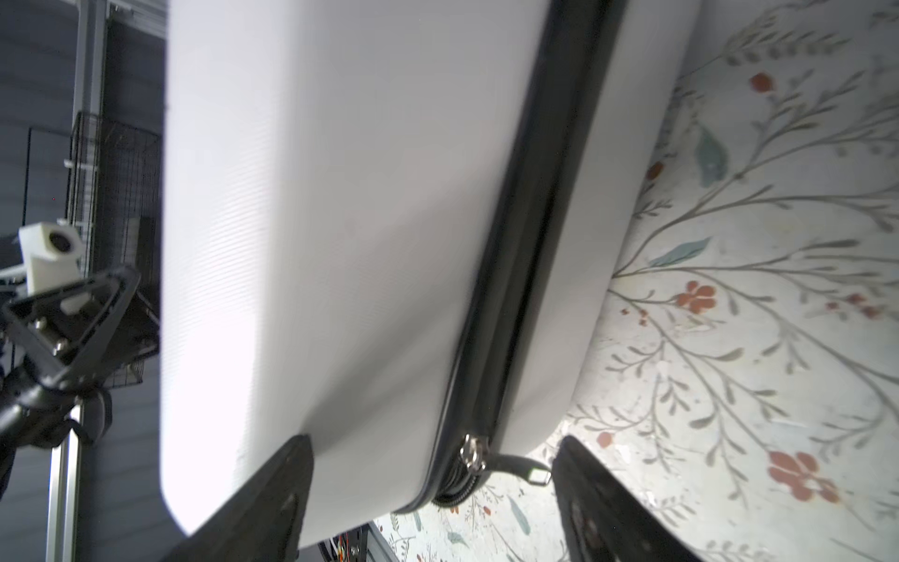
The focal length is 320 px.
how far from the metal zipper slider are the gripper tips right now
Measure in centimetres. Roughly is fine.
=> approximately 5 centimetres
